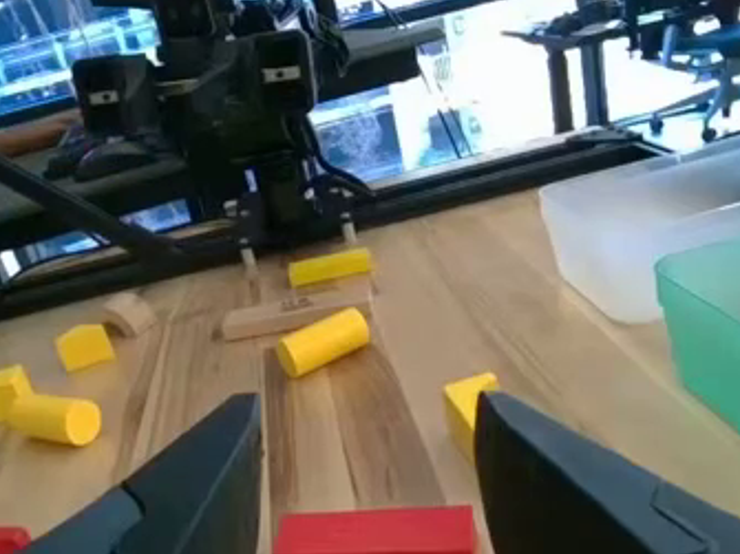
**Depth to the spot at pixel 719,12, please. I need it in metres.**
2.380

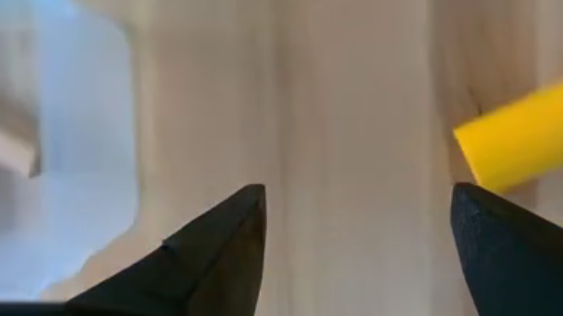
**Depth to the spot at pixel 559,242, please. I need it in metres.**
0.072

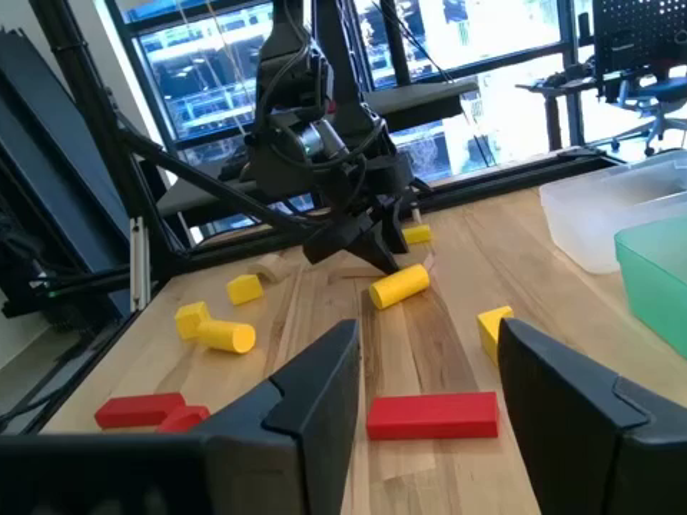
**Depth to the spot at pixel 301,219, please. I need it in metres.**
0.775

